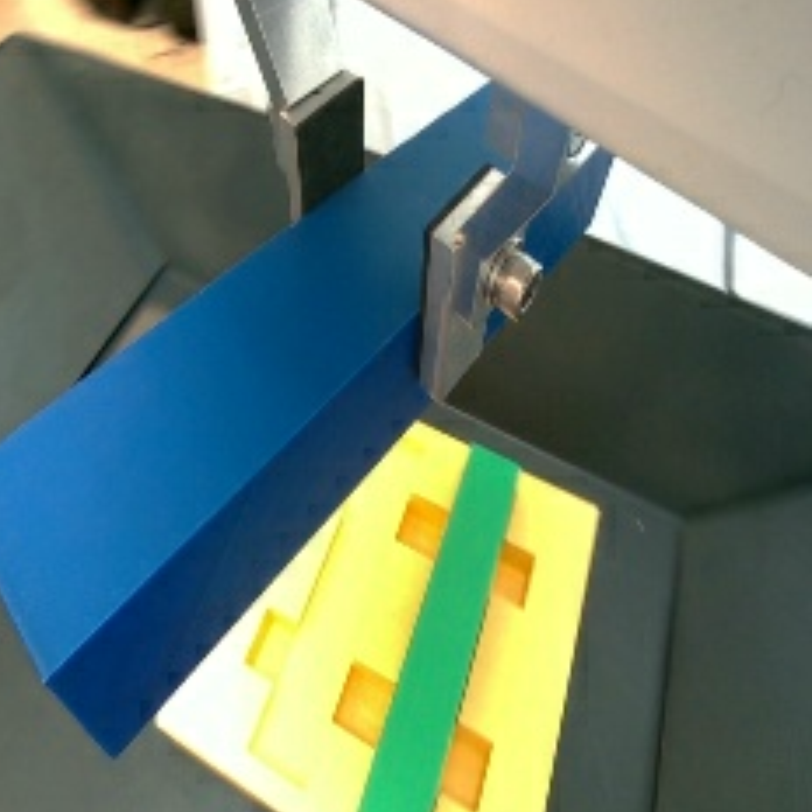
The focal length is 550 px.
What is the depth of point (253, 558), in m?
0.121
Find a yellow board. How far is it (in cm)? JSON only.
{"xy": [292, 708], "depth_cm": 35.1}
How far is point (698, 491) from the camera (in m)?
0.436
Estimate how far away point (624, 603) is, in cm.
42.5
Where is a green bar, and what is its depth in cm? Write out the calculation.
Pixel: (404, 789)
Edges: (410, 645), (471, 661)
Size in pixels = sqrt((471 - 410)**2 + (661 - 645)**2) = 63 px
Real size ~ 3.7 cm
Distance from the camera = focal length * real size / size in pixels = 550 * 3.7 / 63 = 32.3 cm
